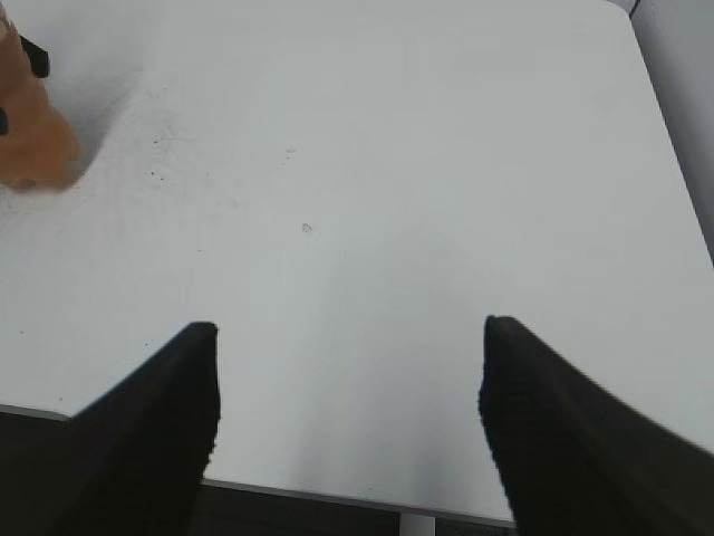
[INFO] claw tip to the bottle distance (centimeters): 37
